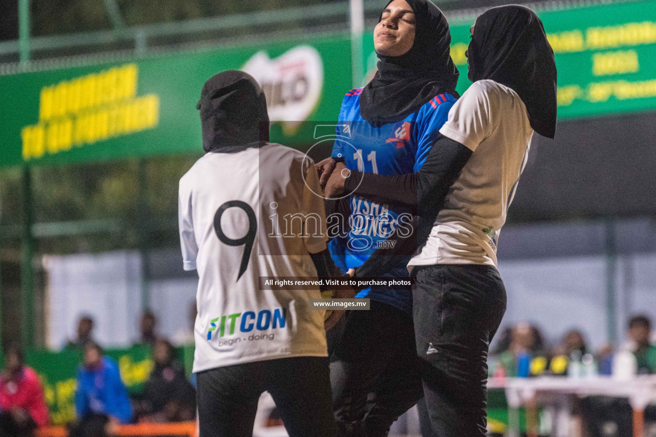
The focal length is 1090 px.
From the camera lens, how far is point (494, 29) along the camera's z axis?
370cm

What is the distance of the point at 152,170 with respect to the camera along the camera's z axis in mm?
21467

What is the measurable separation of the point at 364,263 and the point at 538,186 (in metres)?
11.6

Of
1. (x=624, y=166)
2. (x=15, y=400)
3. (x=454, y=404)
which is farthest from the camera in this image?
(x=624, y=166)

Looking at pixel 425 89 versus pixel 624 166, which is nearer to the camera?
pixel 425 89

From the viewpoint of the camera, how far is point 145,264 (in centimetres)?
1469

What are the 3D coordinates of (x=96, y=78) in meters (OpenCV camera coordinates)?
(-2.61, -1.58, 12.24)

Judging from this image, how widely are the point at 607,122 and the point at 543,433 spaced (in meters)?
5.78

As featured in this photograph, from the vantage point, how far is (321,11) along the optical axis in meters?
12.7

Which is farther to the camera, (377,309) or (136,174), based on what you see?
(136,174)

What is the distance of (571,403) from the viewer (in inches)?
399

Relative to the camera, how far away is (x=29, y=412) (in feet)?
38.3

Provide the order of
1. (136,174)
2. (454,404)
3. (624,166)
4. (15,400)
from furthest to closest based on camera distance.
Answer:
(136,174) → (624,166) → (15,400) → (454,404)

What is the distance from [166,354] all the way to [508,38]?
8.28 m

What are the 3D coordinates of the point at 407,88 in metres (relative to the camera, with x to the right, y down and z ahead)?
(0.28, -0.46, 3.84)

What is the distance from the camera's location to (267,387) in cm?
364

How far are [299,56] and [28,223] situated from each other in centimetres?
438

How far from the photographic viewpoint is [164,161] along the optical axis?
70.2 ft

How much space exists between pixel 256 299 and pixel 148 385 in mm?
8113

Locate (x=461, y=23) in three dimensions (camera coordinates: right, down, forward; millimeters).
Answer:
(1295, -1896, 10546)

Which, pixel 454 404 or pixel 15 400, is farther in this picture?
pixel 15 400

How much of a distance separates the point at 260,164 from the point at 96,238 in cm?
1943

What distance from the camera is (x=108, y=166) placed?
22069 mm
